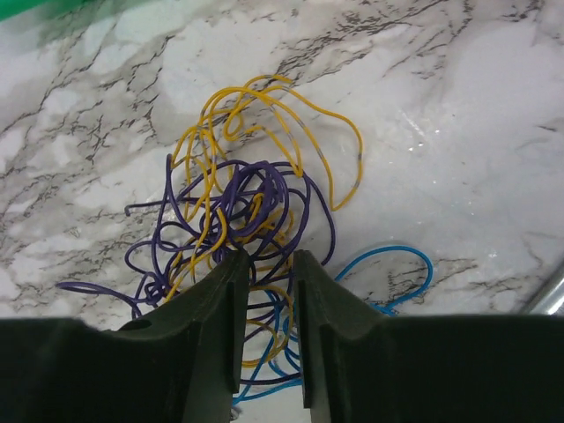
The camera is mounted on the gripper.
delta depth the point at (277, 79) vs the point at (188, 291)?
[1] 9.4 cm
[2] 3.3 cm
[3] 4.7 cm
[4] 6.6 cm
4
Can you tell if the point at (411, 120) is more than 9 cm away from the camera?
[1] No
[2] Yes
2
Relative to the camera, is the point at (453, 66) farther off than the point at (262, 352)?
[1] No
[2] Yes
1
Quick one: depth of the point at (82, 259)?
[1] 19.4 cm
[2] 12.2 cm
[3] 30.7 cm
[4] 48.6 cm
1
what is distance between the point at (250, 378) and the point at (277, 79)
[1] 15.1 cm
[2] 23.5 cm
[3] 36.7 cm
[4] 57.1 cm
1
